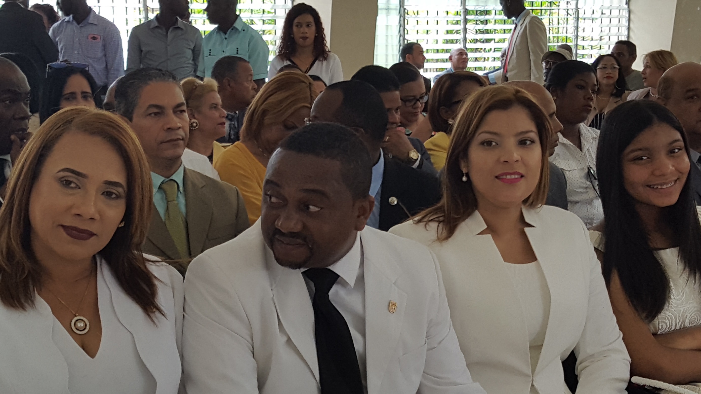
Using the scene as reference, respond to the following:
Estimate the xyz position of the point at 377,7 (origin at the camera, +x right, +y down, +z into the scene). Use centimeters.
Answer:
(30, -208, 1081)

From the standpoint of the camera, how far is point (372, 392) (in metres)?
2.09

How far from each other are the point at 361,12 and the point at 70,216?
8707 mm

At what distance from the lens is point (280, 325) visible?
80.5 inches

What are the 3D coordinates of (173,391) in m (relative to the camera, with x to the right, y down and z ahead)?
(-0.36, 0.40, 2.01)

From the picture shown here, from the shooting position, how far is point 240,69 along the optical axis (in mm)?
5285

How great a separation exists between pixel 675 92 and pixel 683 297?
59.8 inches

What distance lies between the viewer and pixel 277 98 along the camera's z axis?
136 inches

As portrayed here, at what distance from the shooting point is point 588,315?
2.47 meters

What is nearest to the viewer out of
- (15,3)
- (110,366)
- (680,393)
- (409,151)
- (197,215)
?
(110,366)

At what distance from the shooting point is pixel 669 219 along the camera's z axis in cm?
275

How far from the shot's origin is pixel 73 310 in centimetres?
196

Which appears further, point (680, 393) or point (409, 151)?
point (409, 151)

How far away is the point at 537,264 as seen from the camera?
2.46m

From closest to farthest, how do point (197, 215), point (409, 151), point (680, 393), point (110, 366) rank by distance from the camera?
1. point (110, 366)
2. point (680, 393)
3. point (197, 215)
4. point (409, 151)

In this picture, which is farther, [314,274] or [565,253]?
[565,253]

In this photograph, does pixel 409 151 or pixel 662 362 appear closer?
pixel 662 362

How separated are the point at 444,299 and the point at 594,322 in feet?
1.57

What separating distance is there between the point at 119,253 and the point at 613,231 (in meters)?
1.37

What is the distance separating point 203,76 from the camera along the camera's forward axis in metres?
7.74

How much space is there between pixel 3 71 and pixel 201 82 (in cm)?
127

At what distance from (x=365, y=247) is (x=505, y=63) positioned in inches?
286

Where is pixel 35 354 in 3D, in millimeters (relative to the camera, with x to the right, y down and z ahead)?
(-594, 298, 1850)
